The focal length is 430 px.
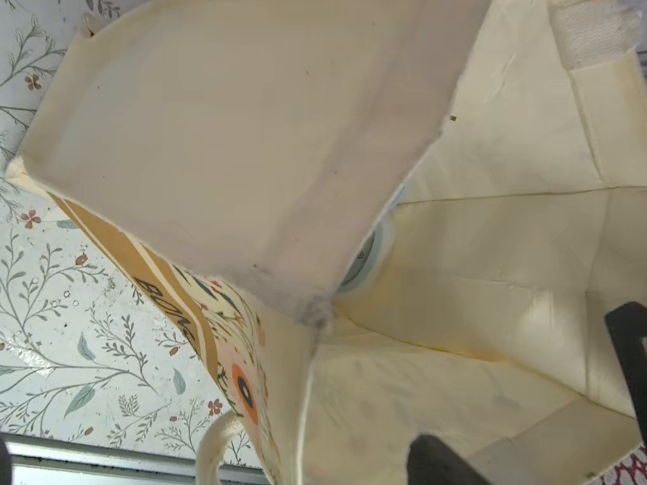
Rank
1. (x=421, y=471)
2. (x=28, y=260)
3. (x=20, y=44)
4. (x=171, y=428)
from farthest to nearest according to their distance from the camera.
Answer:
(x=171, y=428)
(x=28, y=260)
(x=20, y=44)
(x=421, y=471)

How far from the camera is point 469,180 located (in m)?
0.381

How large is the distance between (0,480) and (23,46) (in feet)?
1.030

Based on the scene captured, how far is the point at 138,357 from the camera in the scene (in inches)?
15.18

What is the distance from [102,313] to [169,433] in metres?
0.148

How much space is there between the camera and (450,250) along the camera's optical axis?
39.2 cm

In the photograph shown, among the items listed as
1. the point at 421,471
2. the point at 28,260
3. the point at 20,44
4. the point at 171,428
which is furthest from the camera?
the point at 171,428

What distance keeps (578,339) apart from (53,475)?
1.387 feet

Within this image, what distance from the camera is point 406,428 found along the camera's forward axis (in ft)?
0.913

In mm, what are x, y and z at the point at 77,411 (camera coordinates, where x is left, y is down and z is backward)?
(223, 146, -356)

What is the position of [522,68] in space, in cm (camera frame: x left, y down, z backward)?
(-12.2, -10.6, -30.8)

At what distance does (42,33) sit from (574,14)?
354 mm

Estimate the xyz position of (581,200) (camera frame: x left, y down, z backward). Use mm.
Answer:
(-162, -27, -332)

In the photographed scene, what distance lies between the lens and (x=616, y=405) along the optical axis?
1.012 feet

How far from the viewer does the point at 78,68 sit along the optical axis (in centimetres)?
26.7

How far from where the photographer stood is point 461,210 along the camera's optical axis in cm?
39.3

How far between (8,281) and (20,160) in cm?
9.9

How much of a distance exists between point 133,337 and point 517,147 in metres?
0.346

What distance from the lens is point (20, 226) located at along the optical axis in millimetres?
296

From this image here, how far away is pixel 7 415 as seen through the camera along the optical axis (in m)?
0.316

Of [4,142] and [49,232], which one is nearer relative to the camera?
[4,142]

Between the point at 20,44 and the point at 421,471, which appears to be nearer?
the point at 421,471
